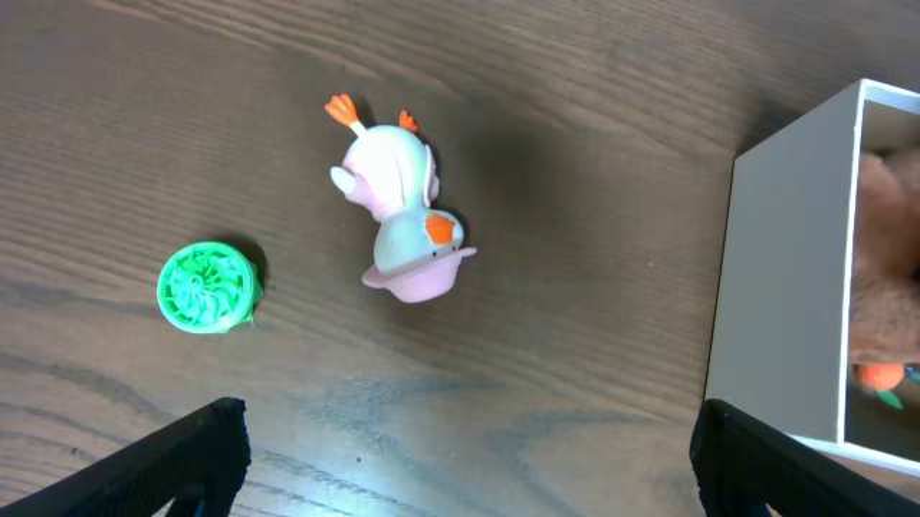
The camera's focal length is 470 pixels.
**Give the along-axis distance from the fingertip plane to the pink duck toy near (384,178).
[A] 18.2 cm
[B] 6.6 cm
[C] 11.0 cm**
A

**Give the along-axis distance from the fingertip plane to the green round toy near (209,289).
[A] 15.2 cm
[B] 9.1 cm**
A

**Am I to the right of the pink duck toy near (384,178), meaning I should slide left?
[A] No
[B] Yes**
B

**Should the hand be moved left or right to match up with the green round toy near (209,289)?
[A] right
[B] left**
B

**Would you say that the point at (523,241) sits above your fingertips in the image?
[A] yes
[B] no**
A

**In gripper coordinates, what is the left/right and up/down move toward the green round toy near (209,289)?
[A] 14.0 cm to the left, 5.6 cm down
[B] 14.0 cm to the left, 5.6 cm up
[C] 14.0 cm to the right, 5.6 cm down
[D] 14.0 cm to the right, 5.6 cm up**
A

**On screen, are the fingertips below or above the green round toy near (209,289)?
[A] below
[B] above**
A

